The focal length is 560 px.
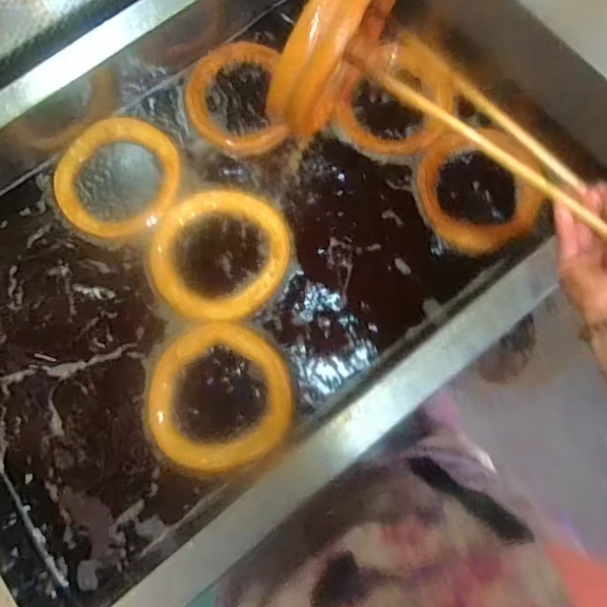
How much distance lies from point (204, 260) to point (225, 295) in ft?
0.169

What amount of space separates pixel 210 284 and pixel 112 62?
0.335 metres

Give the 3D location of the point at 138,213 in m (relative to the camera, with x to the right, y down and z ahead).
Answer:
(-0.209, -0.115, 0.686)

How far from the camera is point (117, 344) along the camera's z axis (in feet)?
2.168

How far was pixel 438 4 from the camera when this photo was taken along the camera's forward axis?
638mm

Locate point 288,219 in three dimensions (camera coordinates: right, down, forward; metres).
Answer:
(-0.020, -0.108, 0.698)

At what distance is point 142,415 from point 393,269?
0.340 meters

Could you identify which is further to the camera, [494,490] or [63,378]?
[63,378]

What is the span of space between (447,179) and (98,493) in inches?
21.44

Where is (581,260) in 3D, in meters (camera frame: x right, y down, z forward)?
(0.217, -0.036, 0.443)

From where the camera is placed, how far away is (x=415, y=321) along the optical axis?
2.258 feet

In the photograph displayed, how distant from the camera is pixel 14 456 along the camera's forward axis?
2.073 feet

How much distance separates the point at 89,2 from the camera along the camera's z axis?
0.629m

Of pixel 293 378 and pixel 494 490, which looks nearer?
pixel 494 490

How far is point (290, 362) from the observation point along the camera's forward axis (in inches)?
25.77

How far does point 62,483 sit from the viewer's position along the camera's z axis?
0.633 m

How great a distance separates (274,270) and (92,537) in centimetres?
34.7

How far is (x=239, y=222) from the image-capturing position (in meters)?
0.678

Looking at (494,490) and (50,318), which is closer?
(494,490)

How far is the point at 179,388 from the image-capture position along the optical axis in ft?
2.104

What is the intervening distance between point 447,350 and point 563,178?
0.671 feet
